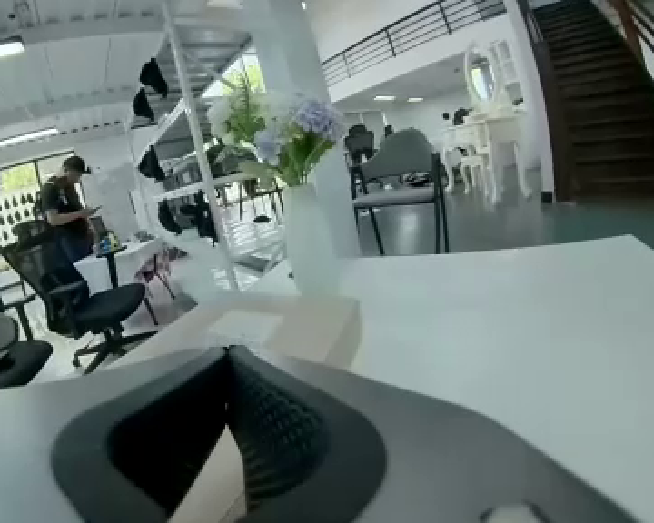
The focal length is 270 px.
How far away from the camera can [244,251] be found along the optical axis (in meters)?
1.438

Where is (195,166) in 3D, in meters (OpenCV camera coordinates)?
(-0.960, -0.713, 1.798)

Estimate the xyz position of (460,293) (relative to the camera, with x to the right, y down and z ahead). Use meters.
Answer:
(0.223, 0.055, 0.475)

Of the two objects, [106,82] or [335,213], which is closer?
[335,213]

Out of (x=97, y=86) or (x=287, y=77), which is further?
(x=97, y=86)

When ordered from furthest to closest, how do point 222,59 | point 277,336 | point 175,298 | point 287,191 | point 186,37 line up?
point 175,298 → point 222,59 → point 186,37 → point 287,191 → point 277,336

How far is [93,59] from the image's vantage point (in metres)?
1.834

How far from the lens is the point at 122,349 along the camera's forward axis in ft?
4.666

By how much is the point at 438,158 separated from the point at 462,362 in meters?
1.357

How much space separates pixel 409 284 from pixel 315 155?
312 mm

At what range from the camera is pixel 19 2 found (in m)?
0.594

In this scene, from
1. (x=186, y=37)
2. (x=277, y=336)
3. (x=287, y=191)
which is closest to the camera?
(x=277, y=336)

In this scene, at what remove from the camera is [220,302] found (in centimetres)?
41.3

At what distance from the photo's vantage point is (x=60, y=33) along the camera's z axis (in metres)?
1.099

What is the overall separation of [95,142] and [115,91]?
48.61 inches

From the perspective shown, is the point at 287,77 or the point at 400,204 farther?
the point at 400,204

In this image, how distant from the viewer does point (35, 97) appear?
5.965ft

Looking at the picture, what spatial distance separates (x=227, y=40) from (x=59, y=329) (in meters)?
2.079

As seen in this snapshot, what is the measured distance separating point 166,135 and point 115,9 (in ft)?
5.370

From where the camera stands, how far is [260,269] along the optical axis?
2.360 meters

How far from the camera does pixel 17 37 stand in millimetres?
709

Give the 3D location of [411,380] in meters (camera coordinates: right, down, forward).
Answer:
(0.101, 0.136, 0.326)

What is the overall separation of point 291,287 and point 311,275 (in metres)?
0.156
